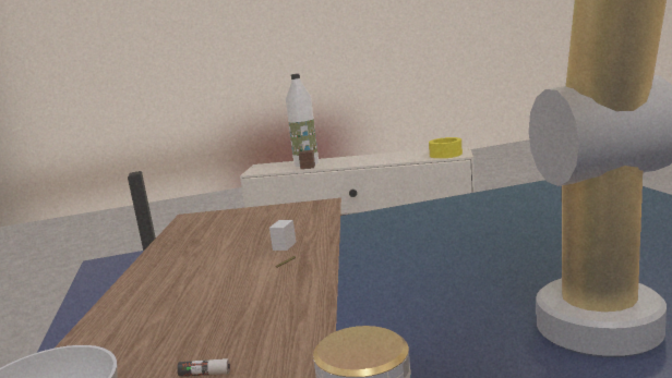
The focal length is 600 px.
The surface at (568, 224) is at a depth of 55.4 cm.
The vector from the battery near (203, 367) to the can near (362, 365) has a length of 16.7 cm.
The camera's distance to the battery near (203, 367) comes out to 56.9 cm.
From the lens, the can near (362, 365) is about 50.1 cm away.
